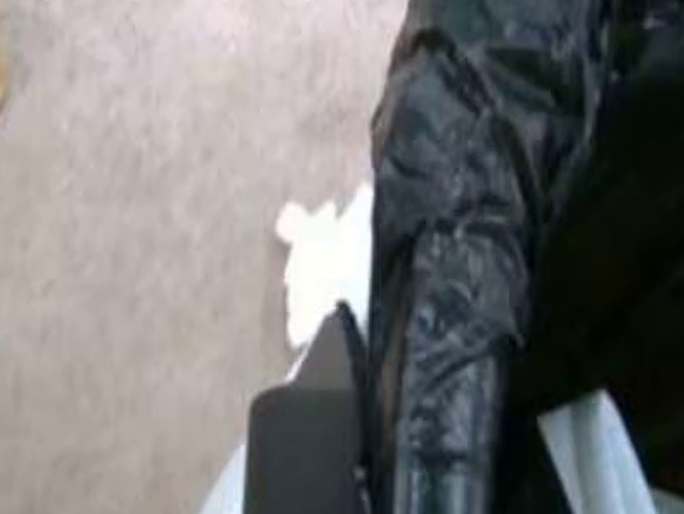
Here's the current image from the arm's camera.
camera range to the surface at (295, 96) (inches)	24.4
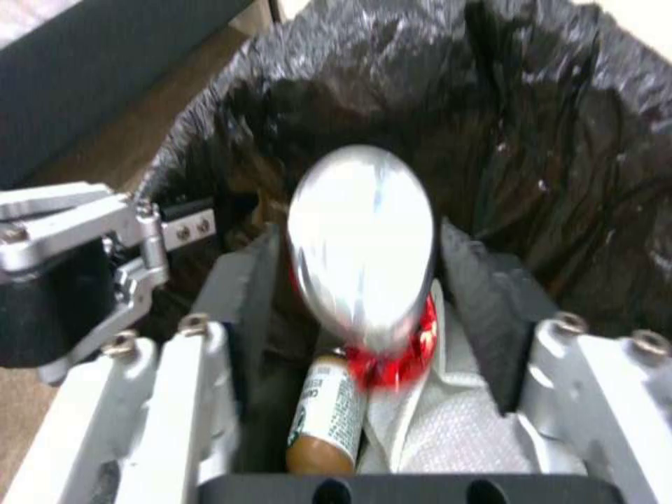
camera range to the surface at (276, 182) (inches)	7.3
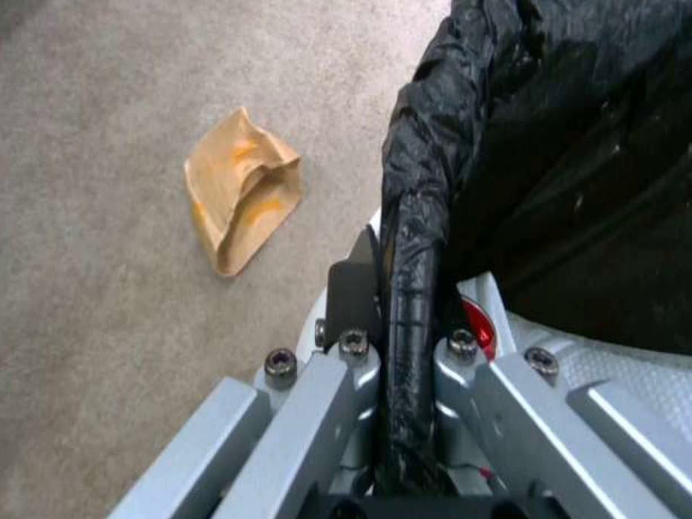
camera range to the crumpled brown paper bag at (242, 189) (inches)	19.6
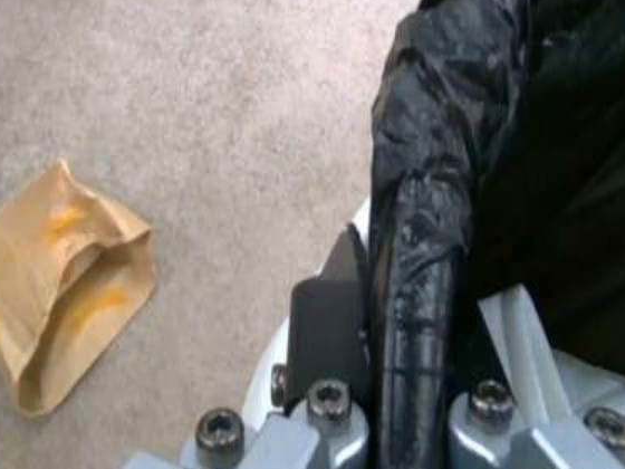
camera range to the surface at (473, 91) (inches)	4.5
